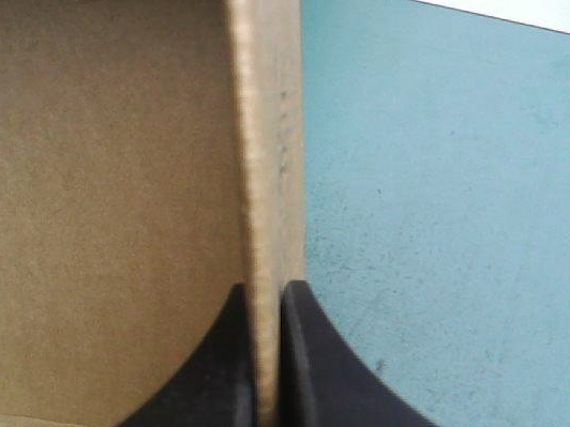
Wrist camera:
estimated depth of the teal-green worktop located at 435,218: 45.9 centimeters
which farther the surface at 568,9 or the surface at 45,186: The surface at 568,9
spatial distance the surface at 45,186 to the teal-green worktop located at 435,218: 34.0 centimeters
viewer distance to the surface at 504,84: 50.0 centimeters
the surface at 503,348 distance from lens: 42.1 centimeters
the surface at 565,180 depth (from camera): 46.5 centimeters
